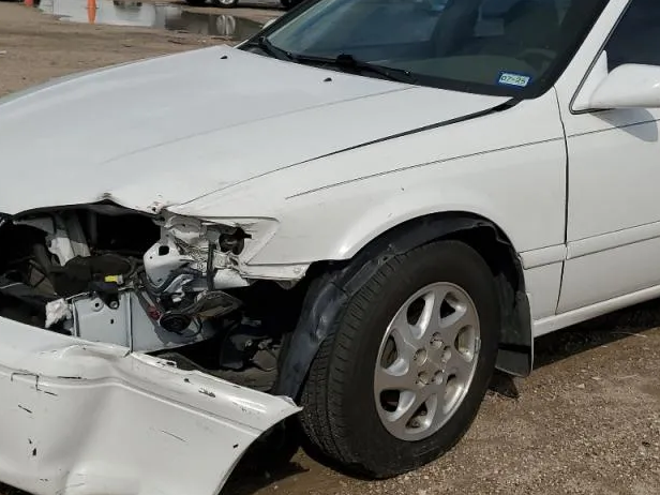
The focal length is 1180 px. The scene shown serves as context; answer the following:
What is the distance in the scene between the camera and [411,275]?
11.3ft

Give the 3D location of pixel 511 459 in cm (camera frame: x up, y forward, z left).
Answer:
(-70, 386, -60)

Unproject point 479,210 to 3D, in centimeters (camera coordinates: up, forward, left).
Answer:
(11, 364, -46)

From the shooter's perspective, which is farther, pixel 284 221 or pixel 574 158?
pixel 574 158

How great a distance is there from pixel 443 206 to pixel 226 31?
17.1 m

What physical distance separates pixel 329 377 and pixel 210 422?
44 centimetres

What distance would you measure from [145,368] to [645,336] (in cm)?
268

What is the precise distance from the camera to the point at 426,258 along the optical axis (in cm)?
350

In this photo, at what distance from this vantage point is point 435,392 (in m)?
3.70

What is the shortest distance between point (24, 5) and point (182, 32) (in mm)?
5580

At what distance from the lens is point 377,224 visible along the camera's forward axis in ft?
11.1

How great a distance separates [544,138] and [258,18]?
2080 centimetres

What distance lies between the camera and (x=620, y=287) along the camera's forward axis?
4302mm

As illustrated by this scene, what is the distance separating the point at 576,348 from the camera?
15.9 ft

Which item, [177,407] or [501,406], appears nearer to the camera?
[177,407]

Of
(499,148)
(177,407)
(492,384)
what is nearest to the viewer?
(177,407)

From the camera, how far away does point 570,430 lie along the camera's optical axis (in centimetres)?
408

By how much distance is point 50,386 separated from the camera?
3.05 meters

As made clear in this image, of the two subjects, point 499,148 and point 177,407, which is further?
point 499,148

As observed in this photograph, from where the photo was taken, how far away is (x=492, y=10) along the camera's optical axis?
4365 millimetres

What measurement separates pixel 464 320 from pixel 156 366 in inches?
42.1

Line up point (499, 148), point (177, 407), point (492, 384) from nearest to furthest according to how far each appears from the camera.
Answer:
1. point (177, 407)
2. point (499, 148)
3. point (492, 384)

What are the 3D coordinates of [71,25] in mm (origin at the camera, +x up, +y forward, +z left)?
(3520, 19111, 4064)
